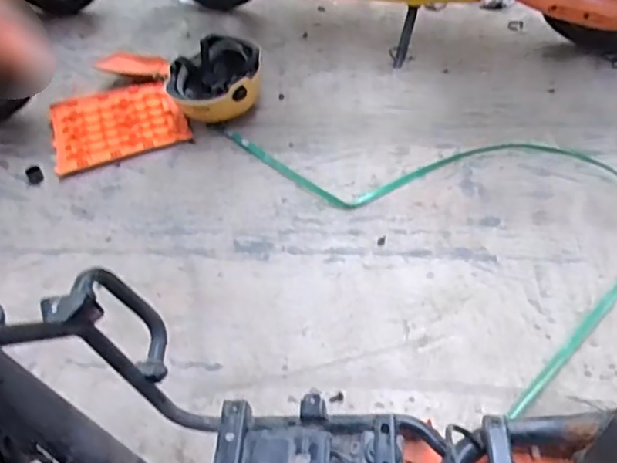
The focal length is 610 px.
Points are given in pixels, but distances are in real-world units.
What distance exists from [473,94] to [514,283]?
62.2 centimetres

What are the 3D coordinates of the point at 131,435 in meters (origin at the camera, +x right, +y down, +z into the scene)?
(-0.286, 0.329, 0.989)

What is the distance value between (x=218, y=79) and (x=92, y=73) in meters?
0.407

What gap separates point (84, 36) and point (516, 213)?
1.388 metres

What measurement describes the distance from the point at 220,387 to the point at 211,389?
1.6 centimetres

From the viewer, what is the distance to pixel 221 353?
1109 mm

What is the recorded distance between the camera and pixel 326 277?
121.0cm

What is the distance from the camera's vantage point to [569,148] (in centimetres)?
141.1

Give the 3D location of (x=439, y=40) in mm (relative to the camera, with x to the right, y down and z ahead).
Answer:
(375, -548, 1758)

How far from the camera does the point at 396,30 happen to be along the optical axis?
6.055 ft

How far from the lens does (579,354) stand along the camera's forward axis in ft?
3.477

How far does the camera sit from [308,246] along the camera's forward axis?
4.168 feet

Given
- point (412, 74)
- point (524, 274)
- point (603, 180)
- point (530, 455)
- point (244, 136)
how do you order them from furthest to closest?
point (412, 74) > point (244, 136) > point (603, 180) > point (524, 274) > point (530, 455)

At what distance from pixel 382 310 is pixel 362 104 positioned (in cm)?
66.2

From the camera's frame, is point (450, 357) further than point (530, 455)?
Yes

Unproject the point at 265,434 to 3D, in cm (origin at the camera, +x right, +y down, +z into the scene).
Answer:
(-5.1, 23.9, 72.4)

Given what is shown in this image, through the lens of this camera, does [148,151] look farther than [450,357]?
Yes

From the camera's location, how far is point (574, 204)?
129.6cm

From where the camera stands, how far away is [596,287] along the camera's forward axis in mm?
1162

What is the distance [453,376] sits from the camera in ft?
3.429

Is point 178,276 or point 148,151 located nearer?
point 178,276

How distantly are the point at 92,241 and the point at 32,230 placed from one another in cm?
15.4

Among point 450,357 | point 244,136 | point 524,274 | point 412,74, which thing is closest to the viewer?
point 450,357
